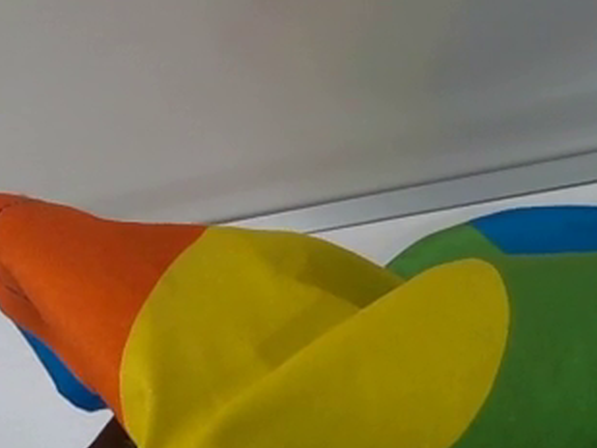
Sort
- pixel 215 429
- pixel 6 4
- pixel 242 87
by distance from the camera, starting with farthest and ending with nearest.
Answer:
pixel 242 87
pixel 6 4
pixel 215 429

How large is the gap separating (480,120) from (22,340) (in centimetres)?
36.1

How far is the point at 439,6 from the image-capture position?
420 mm

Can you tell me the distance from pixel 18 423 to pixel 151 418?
0.458m

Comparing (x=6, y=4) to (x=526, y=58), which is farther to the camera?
(x=526, y=58)

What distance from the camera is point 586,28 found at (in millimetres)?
452

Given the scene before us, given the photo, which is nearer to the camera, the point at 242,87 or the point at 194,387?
the point at 194,387

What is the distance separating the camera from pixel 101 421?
51.2cm

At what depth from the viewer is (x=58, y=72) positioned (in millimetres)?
416

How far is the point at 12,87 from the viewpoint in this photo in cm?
42.1

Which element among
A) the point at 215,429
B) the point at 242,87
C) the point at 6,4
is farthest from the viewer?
the point at 242,87

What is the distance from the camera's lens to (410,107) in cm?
49.3

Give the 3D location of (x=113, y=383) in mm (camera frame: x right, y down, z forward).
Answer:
(-32, 28, 128)

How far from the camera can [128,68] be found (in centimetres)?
42.4

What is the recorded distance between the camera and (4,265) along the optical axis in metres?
0.150

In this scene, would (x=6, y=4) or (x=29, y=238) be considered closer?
(x=29, y=238)

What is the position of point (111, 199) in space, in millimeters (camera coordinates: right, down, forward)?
(-134, -18, 537)

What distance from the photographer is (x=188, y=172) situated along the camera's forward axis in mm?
521

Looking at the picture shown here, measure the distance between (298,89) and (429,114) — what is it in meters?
0.092

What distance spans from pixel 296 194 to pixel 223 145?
85 mm

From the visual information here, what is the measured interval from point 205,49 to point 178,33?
0.063ft

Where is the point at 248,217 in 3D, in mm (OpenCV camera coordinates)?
(-39, -5, 580)
